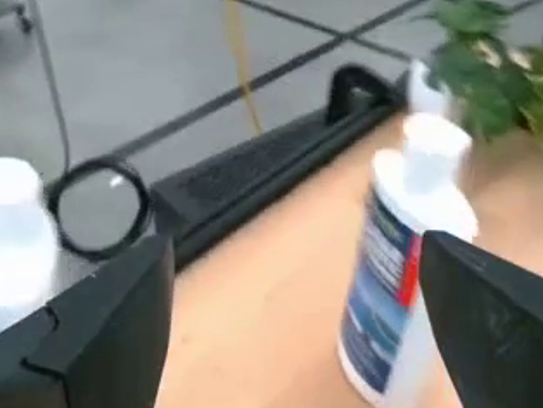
If the plant and the white cap at x=434, y=146 swapped places, would the plant look smaller to the camera afterward?
(A) no
(B) yes
(A)
Suppose the white bottle at x=419, y=204 stays put and the plant gets nudged away from it. Seen from the camera, does the plant slide right or left?
(A) left
(B) right
(B)
If this photo were printed and then turned round through a full circle, which side would the white cap at x=434, y=146 be on, right or left?
(A) left
(B) right
(B)
Filling the blank in 'the white bottle at x=419, y=204 is to the ___ of the plant', which word makes it false, left or right?
(A) left
(B) right
(B)
If two balls were rolled at equal speed straight from the camera, one to the plant and one to the white cap at x=434, y=146, which object would be hit first, the plant or the white cap at x=434, y=146?
(A) the white cap
(B) the plant
(A)
Which way should the gripper drift, left or right, to bump into the white cap at x=434, y=146?
(A) right
(B) left
(A)
